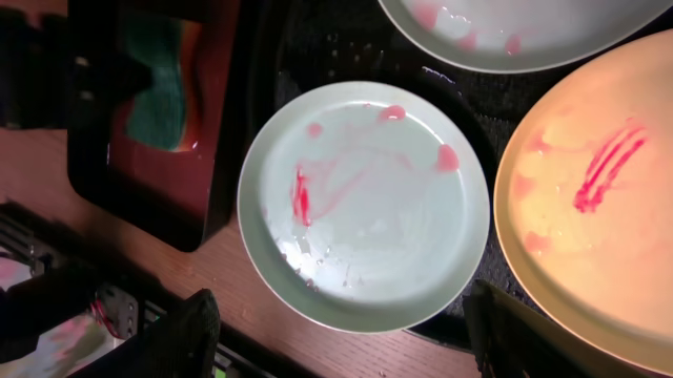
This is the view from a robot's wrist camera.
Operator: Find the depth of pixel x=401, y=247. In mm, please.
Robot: The camera is 262 millimeters from pixel x=401, y=247.
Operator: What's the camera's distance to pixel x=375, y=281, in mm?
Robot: Close to 273 millimeters.
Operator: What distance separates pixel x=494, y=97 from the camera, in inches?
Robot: Depth: 8.9 inches.
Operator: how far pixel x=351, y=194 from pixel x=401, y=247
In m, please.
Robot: Best guess: 0.055 meters.
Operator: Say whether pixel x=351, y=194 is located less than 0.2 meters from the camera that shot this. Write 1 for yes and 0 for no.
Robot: 0
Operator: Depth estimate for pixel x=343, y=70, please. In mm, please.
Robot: Its depth is about 260 millimeters.
